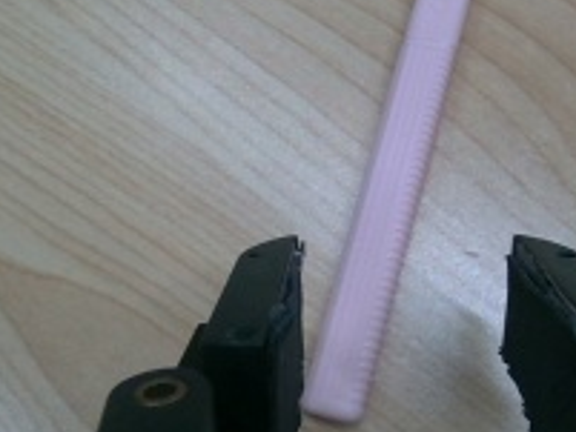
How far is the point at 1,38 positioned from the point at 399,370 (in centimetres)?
12.9

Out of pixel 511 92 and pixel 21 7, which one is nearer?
pixel 511 92

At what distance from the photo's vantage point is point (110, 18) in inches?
6.52

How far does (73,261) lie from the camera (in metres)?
0.14

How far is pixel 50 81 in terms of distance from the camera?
0.530ft

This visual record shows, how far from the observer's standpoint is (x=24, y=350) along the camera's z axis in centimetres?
14.0

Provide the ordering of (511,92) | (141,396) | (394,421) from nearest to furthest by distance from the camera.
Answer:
(141,396)
(394,421)
(511,92)

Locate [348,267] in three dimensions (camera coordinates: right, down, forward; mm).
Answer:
(13, 11, 135)

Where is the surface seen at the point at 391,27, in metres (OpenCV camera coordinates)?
(0.026, -0.046, 0.153)

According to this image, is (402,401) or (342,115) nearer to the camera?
(402,401)

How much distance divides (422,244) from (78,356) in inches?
3.07

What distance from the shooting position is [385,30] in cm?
15.3

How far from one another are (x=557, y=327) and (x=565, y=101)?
0.268ft

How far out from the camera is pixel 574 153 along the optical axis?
5.35 inches

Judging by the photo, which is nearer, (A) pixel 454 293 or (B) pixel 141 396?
(B) pixel 141 396

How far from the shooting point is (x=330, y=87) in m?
0.15

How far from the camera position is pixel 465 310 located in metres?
0.13

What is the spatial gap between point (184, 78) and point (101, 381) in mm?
73

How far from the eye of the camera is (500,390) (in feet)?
0.40

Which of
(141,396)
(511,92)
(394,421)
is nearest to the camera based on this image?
(141,396)

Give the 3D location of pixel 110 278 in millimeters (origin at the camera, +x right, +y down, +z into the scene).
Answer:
(-39, 14, 142)

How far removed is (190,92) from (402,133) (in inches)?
2.05

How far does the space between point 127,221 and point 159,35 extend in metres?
0.05
